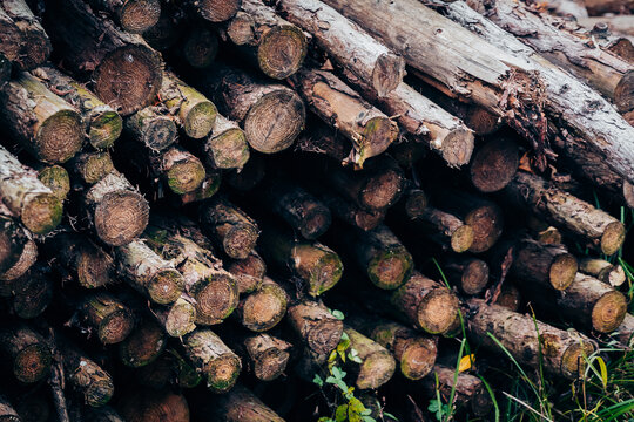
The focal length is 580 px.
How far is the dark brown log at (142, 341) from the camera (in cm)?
255.1
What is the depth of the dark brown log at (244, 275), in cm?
278.5
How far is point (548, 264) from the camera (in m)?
3.369
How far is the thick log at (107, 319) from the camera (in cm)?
242.6
